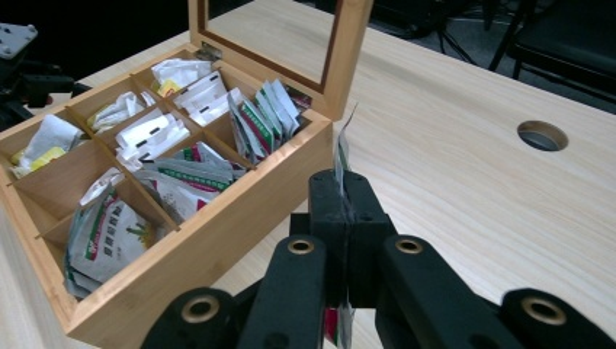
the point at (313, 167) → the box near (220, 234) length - 10 centimetres
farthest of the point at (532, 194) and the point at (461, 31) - The point at (461, 31)
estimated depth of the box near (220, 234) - 23 centimetres
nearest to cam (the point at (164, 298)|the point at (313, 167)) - The point at (164, 298)
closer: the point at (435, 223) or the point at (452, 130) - The point at (435, 223)
